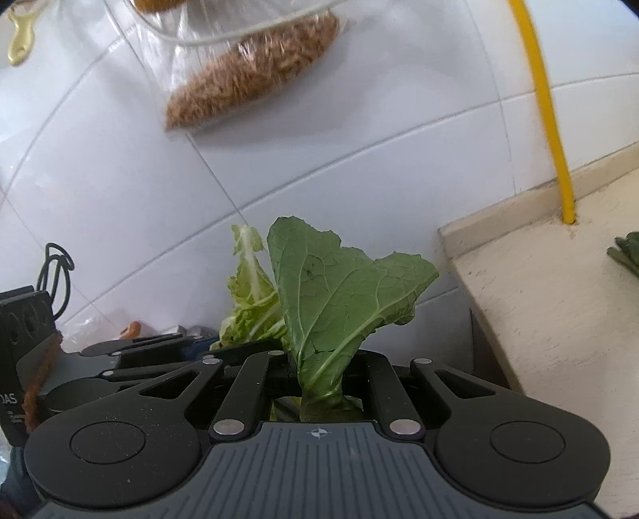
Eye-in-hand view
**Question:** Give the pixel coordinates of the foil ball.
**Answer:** foil ball not found

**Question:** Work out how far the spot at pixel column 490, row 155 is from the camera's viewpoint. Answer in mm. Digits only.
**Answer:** 288

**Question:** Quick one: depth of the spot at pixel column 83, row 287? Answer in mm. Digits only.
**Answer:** 365

